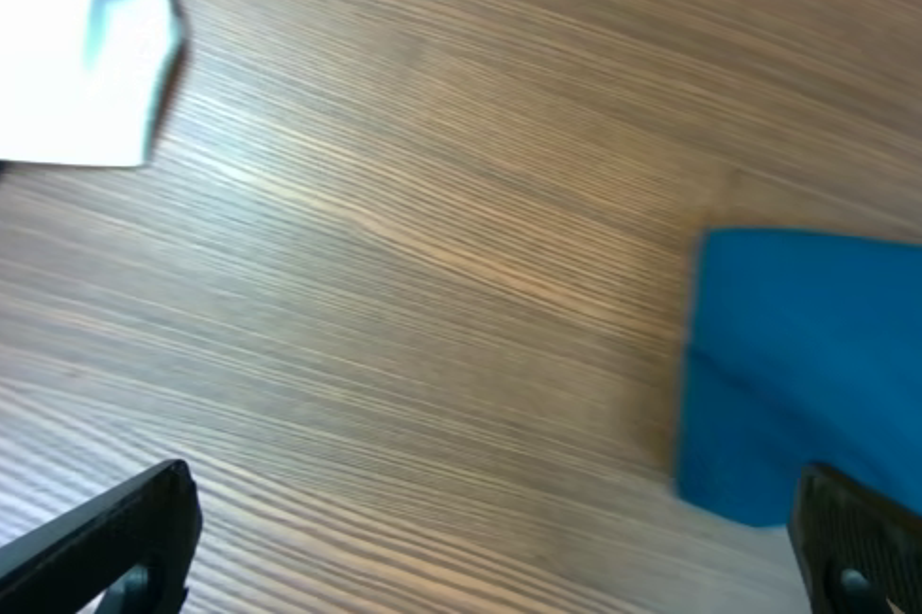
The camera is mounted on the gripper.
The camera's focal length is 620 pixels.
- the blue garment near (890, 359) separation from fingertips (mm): 296
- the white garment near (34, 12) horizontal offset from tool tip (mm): left 188
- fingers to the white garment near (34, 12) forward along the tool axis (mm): 196
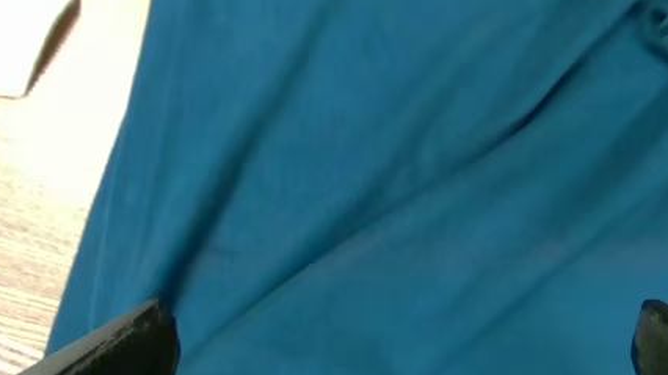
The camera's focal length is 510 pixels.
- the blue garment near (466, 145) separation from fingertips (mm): 236
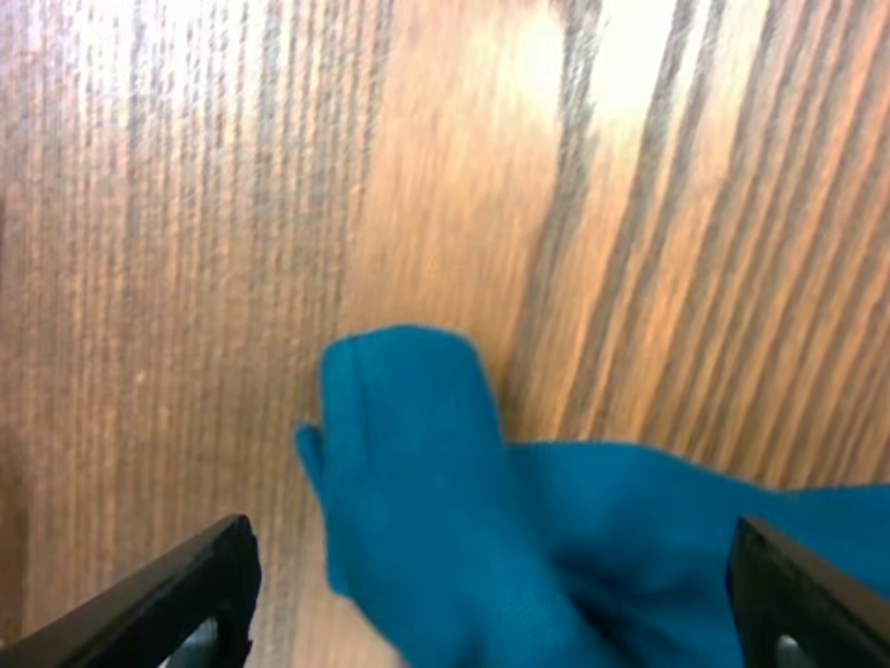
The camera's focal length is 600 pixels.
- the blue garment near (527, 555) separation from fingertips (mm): 12
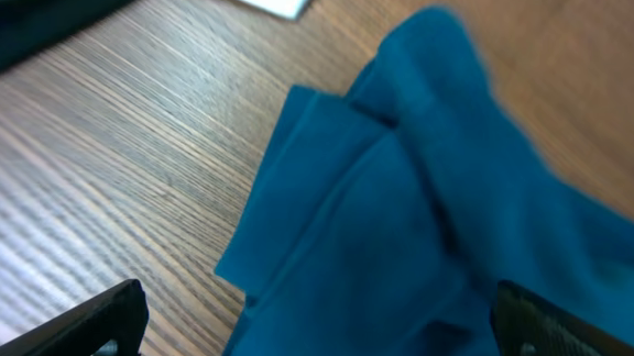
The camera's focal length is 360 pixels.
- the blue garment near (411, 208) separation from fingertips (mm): 89
